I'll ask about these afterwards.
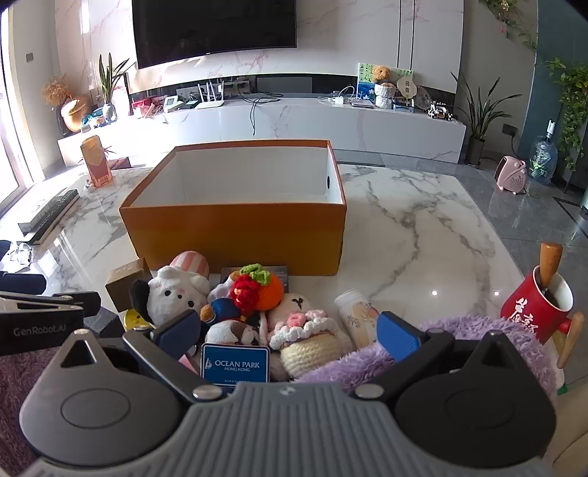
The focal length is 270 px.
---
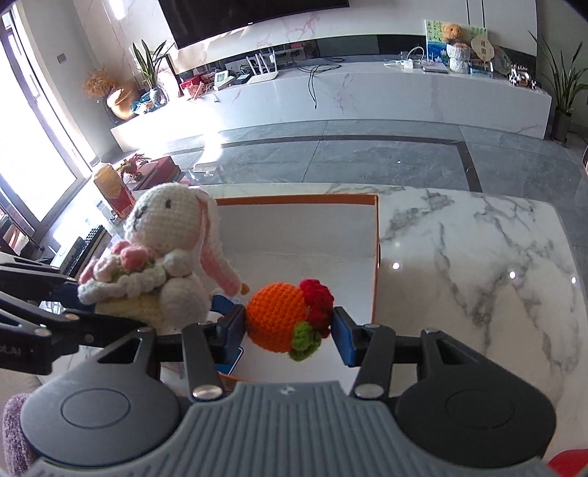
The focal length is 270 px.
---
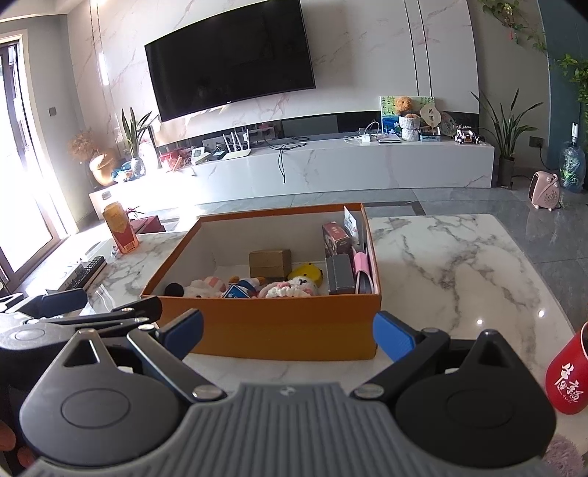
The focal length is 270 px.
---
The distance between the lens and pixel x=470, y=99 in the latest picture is 1.456 meters.
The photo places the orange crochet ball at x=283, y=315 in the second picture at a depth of 0.129 meters.
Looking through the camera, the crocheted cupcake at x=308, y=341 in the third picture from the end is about 0.229 meters away.
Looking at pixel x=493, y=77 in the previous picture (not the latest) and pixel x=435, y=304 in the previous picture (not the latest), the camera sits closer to pixel x=435, y=304 in the previous picture (not the latest).
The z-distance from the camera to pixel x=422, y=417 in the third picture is 0.047 meters.
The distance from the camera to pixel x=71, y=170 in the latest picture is 2.020 meters.
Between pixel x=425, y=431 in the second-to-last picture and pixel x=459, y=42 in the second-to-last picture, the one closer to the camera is pixel x=425, y=431 in the second-to-last picture.
